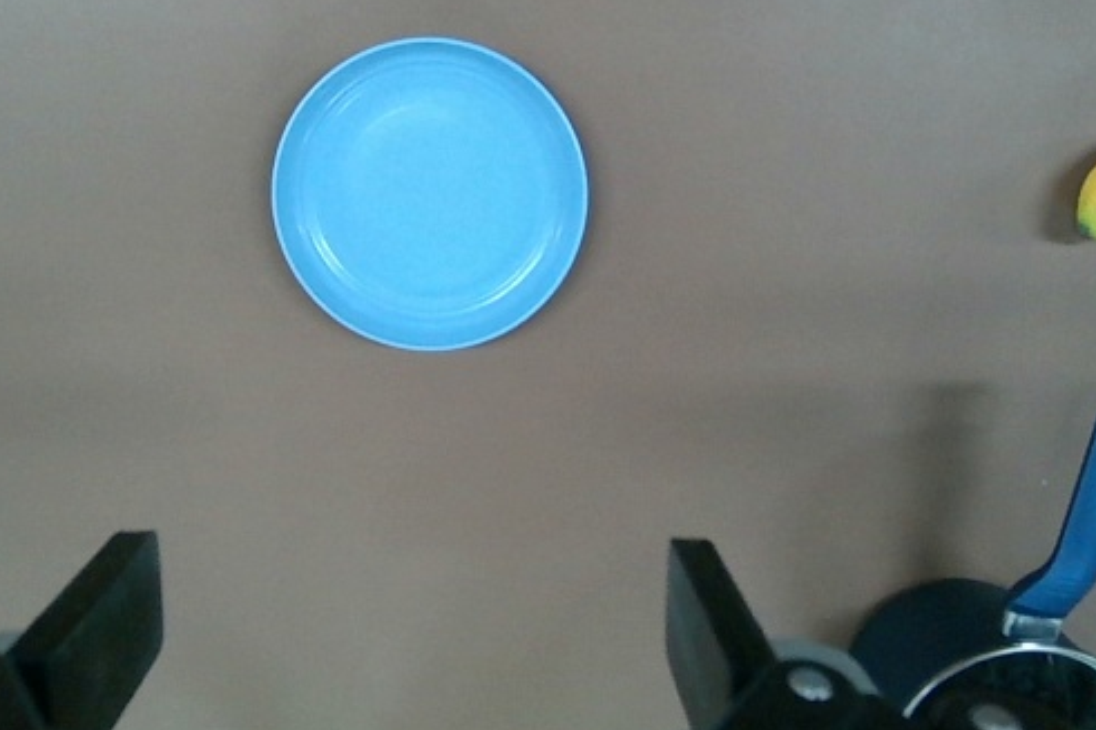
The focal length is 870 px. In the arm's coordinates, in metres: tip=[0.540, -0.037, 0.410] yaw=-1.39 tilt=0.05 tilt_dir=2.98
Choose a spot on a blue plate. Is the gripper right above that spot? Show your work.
Blue plate: at (429, 190)
Spot straight below the gripper: (465, 236)
Gap right in the picture ≈ -0.024 m
Gap up in the picture ≈ 0.031 m
Picture right, in the arm's axes = (cos(yaw), sin(yaw)) = (cos(-1.39), sin(-1.39)) = (0.180, -0.984)
Picture up, in the arm's axes = (-sin(yaw), cos(yaw)) = (0.984, 0.180)
Move = gap right * picture right + gap up * picture up = -0.024 * (0.180, -0.984) + 0.031 * (0.984, 0.180) = (0.026, 0.029) m
Target = tip + move = (0.540, -0.037) + (0.026, 0.029) = (0.566, -0.008) m
Length of the move = sqrt(0.026^2 + 0.029^2) = 0.039 m
Lined up (within 0.02 m)? 0.039 >= 0.02, so no
